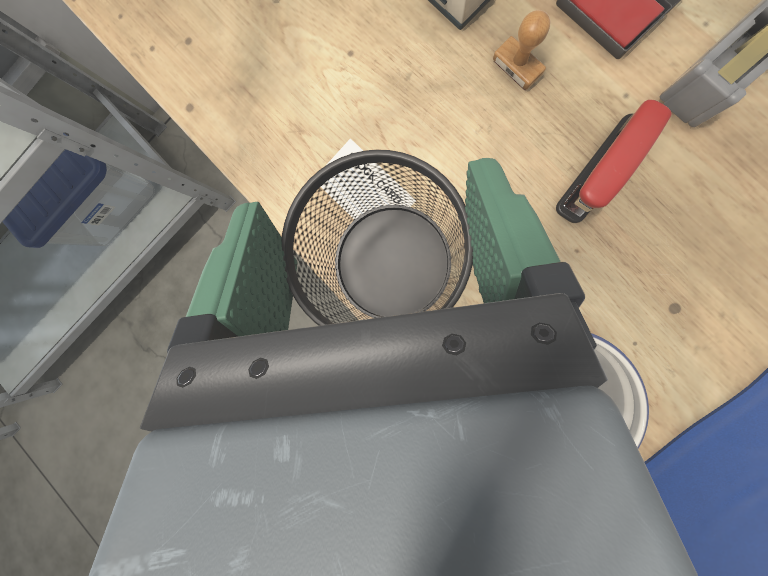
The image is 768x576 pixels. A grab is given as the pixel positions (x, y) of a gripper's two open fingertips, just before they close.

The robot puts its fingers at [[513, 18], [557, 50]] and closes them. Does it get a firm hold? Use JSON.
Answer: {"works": true}

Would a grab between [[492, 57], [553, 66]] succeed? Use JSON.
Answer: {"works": false, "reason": "slips"}

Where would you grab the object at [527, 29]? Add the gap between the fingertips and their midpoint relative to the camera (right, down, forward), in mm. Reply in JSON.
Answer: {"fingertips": [[497, 37], [558, 47]], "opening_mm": 69, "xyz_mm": [166, -283, 352]}

